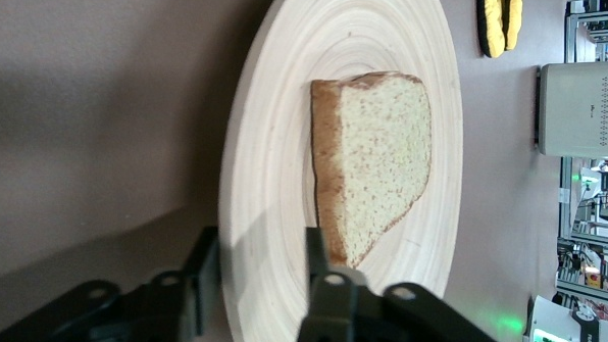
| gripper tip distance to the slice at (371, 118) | 126mm |
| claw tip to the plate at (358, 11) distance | 166mm |
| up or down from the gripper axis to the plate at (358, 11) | up |
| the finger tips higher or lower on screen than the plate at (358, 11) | lower |
